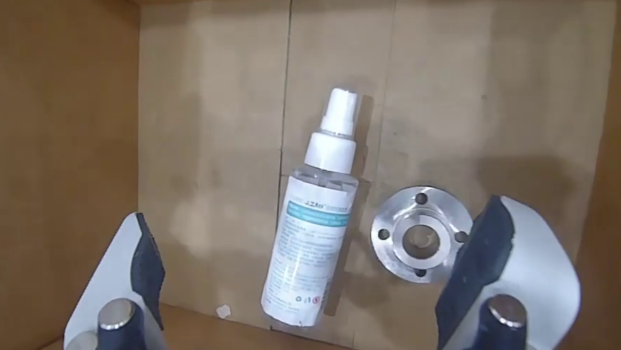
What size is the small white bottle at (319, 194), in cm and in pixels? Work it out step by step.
Actual size ≈ 13.2 cm
Edges: (284, 324), (347, 91)
Size in the image = √((347 - 284)² + (324 - 91)²) = 241 px
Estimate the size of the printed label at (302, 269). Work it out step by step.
Actual size ≈ 8.0 cm
Edges: (290, 325), (321, 187)
Size in the image = √((321 - 290)² + (325 - 187)²) = 141 px
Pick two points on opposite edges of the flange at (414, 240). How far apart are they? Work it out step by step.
Actual size ≈ 5.5 cm
Edges: (397, 276), (439, 189)
Size in the image = √((439 - 397)² + (276 - 189)²) = 97 px
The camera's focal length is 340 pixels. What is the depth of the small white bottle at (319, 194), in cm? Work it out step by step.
Distance = focal length · actual size / size in the image = 340 · 13.2 / 241 = 18.6 cm
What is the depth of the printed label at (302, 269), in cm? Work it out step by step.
Distance = focal length · actual size / size in the image = 340 · 8.0 / 141 = 19.3 cm
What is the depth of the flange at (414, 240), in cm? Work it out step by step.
Distance = focal length · actual size / size in the image = 340 · 5.5 / 97 = 19.3 cm
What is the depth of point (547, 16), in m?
0.157
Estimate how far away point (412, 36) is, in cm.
18.0
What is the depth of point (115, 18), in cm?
21.7
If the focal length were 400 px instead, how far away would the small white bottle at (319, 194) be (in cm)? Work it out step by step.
Distance = focal length · actual size / size in the image = 400 · 13.2 / 241 = 21.9 cm
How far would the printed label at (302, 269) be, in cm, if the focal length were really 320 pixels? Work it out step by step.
Distance = focal length · actual size / size in the image = 320 · 8.0 / 141 = 18.2 cm
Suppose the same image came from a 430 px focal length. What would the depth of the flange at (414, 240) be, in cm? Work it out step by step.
Distance = focal length · actual size / size in the image = 430 · 5.5 / 97 = 24.4 cm
